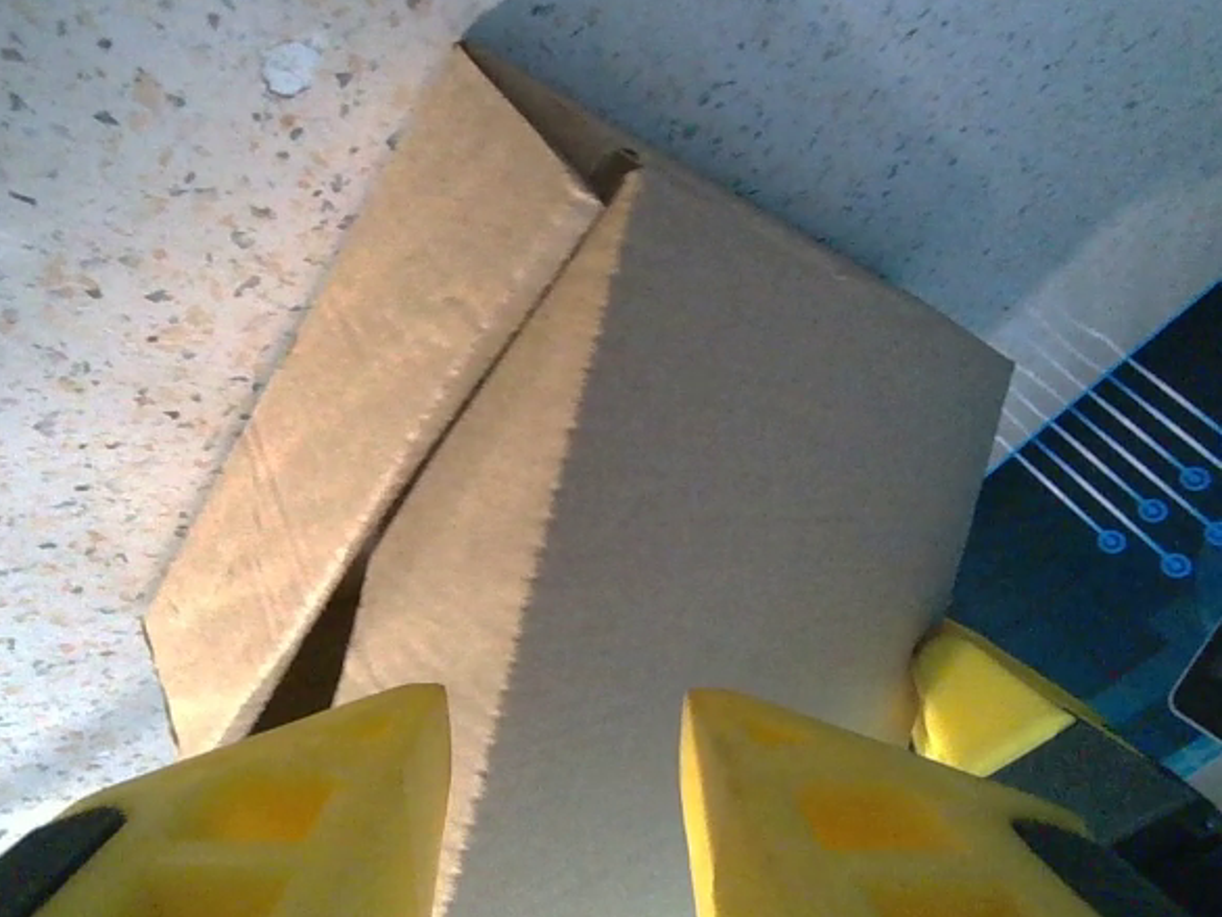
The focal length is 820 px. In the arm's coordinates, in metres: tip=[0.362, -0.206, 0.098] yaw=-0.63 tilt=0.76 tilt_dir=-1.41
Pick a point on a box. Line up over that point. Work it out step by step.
Box: pixel (602, 448)
Spot straight below the gripper: (275, 279)
Offset right in the picture ≈ 0.025 m
Offset up in the picture ≈ 0.002 m
Picture right, in the arm's axes = (cos(yaw), sin(yaw)) = (cos(-0.63), sin(-0.63)) = (0.808, -0.589)
Picture up, in the arm's axes = (-sin(yaw), cos(yaw)) = (0.589, 0.808)
Move = offset right × picture right + offset up × picture up = 0.025 × (0.808, -0.589) + 0.002 × (0.589, 0.808) = (0.021, -0.013) m
Target = tip + move = (0.362, -0.206) + (0.021, -0.013) = (0.383, -0.219) m
Length of the move = √(0.021² + (-0.013)²) = 0.025 m
Lined up to begin with (within 0.02 m)? 0.025 ≥ 0.02, so no
